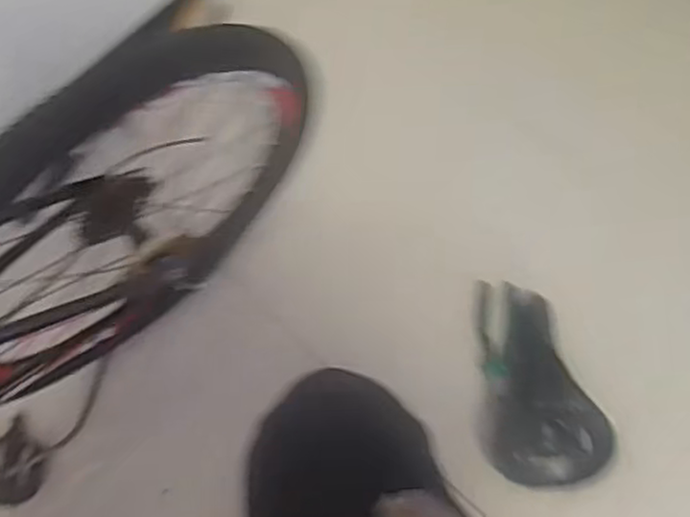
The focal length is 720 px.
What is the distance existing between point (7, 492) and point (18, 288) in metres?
0.30

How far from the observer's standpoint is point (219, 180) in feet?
2.57

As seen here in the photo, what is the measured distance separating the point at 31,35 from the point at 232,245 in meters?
0.37

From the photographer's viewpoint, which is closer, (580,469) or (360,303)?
(580,469)

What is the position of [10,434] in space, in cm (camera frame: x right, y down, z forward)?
(-40.1, 21.0, 88.6)

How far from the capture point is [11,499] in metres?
0.87

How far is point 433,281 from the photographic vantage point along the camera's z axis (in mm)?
950

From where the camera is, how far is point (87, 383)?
89.8cm

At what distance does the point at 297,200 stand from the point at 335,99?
0.14 m

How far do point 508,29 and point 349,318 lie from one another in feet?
1.48

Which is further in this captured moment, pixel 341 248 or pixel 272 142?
pixel 341 248

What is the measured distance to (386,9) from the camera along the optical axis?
97.3cm

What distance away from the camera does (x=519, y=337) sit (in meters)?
0.89

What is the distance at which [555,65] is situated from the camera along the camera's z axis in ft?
3.20

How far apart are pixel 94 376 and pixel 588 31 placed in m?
0.80

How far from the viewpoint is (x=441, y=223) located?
37.23 inches

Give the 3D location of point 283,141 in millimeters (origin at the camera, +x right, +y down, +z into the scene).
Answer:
(-73, -142, 866)

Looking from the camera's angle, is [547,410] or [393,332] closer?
[547,410]

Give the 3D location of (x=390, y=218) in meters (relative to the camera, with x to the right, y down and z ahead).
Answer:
(0.061, -0.054, 0.956)

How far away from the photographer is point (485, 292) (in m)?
0.93

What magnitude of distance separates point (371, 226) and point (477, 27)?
1.025ft
